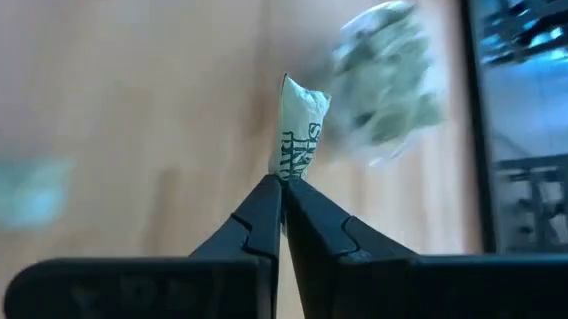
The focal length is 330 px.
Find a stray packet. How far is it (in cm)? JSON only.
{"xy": [305, 103], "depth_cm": 11.0}
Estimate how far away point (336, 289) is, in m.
0.06
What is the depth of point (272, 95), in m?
0.22
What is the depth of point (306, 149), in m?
0.11
